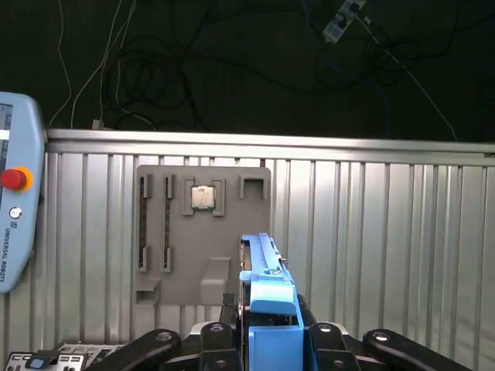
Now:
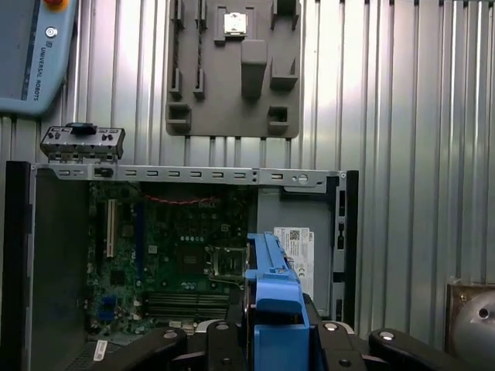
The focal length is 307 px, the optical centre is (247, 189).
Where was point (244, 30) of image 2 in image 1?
[211, 204]
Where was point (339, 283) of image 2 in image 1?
out of view
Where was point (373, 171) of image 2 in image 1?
hidden
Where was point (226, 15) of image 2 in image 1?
[193, 189]
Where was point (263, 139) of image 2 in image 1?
hidden
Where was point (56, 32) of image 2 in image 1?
[20, 212]
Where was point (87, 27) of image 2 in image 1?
[54, 194]
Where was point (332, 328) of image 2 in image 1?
on the gripper
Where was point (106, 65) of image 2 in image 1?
[74, 232]
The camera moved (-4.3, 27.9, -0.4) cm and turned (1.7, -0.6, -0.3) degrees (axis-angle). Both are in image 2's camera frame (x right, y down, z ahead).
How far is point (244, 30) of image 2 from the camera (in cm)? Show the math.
In image 1: (211, 204)
Lens distortion: small
Corrected for the turn = (211, 204) rotated by (-1.7, 0.6, 0.3) degrees = (214, 213)
Parallax in y = 213 - 30 = 183 px
Pixels from centre = 213 - 189 = 24 px
Depth = (focal length * move down - pixels from centre * move ahead) / parallax = (307 * 27.9 - 24 * (-0.4)) / 183 = (8565.3 - (-9.6)) / 183 = 8574.9 / 183 = 46.9 cm
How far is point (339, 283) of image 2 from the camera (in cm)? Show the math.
In image 1: out of view, so can't triangulate
Depth ≈ 31.3 cm
